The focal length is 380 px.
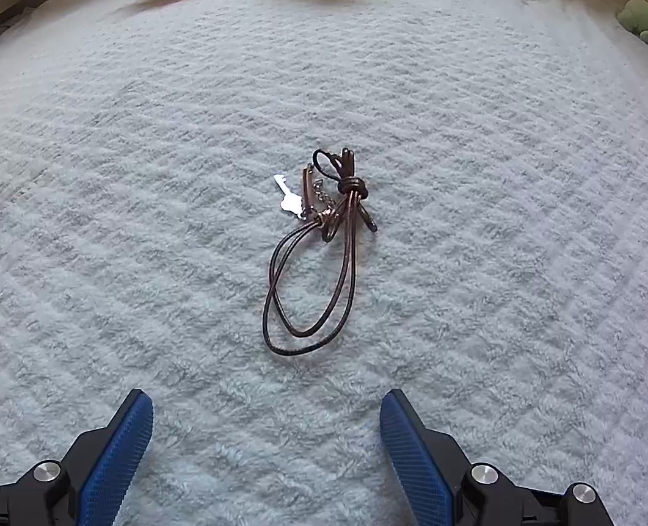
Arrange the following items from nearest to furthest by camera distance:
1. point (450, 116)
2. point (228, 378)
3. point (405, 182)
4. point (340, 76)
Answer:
point (228, 378)
point (405, 182)
point (450, 116)
point (340, 76)

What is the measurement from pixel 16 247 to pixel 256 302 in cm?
14.5

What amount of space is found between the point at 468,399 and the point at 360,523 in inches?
2.16

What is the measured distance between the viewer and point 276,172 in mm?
176

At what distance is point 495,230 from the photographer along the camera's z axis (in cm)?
15.8

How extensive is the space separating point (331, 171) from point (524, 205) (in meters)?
0.098

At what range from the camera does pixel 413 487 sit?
0.081 metres

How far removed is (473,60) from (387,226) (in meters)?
0.205

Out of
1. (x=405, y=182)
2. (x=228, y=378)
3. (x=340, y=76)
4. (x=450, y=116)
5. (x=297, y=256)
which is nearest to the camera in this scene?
(x=228, y=378)

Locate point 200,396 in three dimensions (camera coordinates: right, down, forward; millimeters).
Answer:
(-41, 45, 117)

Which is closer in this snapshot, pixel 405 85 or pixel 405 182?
pixel 405 182

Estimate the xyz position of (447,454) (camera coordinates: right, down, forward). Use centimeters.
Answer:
(3.2, 4.5, 8.0)

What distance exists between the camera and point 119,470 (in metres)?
0.074

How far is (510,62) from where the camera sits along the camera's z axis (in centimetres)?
26.3

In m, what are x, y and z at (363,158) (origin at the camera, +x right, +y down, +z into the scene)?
(0.020, -0.051, 0.181)

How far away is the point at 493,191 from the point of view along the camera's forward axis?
172mm

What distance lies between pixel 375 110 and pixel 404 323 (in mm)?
132

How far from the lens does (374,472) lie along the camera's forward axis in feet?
0.341

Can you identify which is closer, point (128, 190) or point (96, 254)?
point (96, 254)

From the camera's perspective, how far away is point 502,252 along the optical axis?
0.152m

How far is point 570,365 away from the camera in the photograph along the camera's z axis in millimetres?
124

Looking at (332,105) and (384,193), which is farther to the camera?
(332,105)

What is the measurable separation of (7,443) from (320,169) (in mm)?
186
